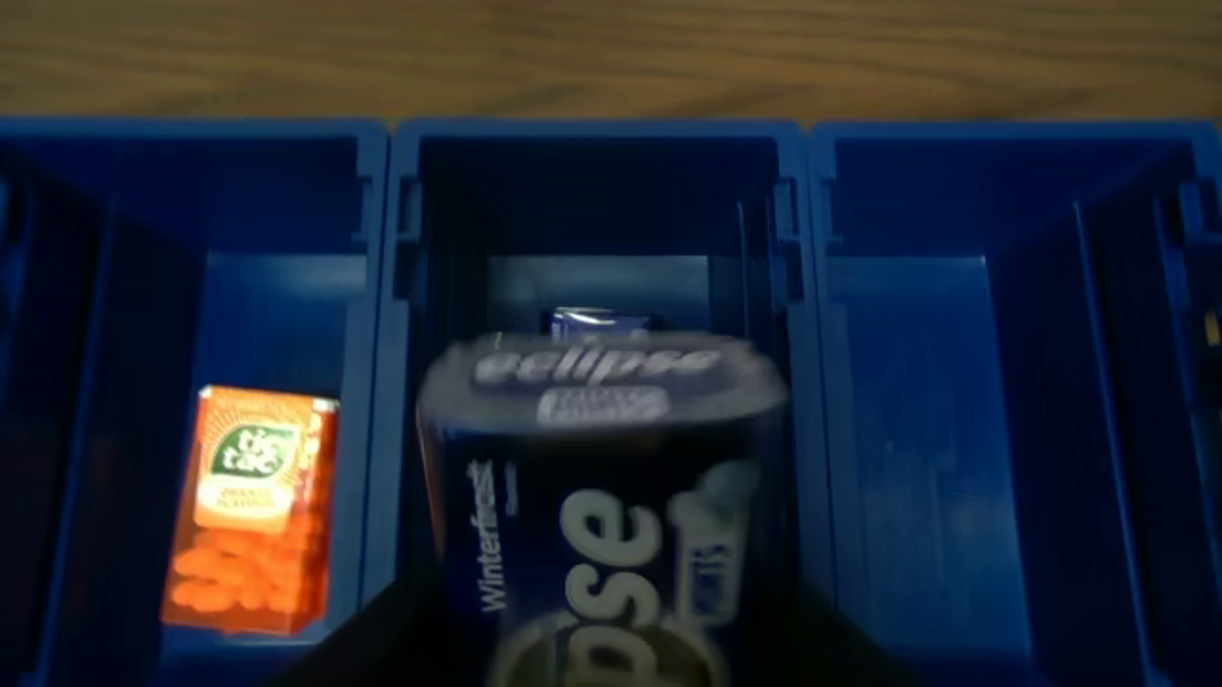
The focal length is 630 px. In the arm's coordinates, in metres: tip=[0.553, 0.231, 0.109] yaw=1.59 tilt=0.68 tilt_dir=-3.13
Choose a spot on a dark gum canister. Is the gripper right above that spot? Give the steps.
Dark gum canister: pixel (602, 499)
Going straight down, the gripper lands at: (609, 541)
Error right in the picture ≈ -0.001 m
Error up in the picture ≈ 0.008 m
Picture right, in the arm's axes = (cos(yaw), sin(yaw)) = (cos(1.59), sin(1.59)) = (-0.019, 1.000)
Picture up, in the arm's axes = (-sin(yaw), cos(yaw)) = (-1.000, -0.019)
Move = error right · picture right + error up · picture up = -0.001 · (-0.019, 1.000) + 0.008 · (-1.000, -0.019) = (-0.008, -0.001) m
Target = tip + move = (0.553, 0.231) + (-0.008, -0.001) = (0.545, 0.230) m
Length of the move = √((-0.008)² + (-0.001)²) = 0.008 m
Lined up (within 0.02 m)? 0.008 < 0.02, so yes
